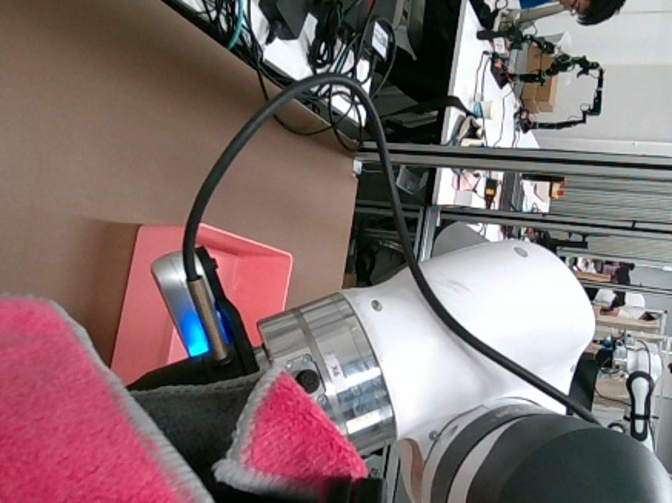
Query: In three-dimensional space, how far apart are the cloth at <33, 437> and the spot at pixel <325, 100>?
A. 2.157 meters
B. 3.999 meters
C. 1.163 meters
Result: C. 1.163 meters
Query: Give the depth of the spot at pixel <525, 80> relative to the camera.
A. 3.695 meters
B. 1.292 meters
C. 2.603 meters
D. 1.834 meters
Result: C. 2.603 meters
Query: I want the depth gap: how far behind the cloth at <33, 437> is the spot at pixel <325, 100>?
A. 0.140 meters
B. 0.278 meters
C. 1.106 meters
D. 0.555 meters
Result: C. 1.106 meters
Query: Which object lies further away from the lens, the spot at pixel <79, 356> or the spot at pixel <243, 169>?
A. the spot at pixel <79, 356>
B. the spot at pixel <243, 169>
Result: B. the spot at pixel <243, 169>
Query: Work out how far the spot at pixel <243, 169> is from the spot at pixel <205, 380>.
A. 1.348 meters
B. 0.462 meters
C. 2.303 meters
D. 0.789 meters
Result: D. 0.789 meters
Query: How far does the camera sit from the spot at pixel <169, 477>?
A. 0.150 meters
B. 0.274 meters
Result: A. 0.150 meters
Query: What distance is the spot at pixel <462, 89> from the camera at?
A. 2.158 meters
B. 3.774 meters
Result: A. 2.158 meters
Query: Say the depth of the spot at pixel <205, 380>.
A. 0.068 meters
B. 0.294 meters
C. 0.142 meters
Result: B. 0.294 meters
